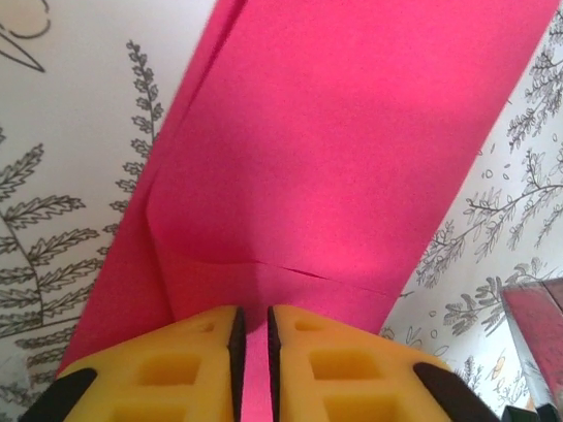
Prompt: how far do I still have to push forward to be even with the paper at [347, 111]
Response: 0.8 in forward.

Prompt: What lateral offset do the fingertips have to make up to be aligned with the paper at [347, 111]?
Response: About 0.8 in right, I think.

Prompt: image from the wrist: is it up or down to get on the paper at [347, 111]
Response: Go up.

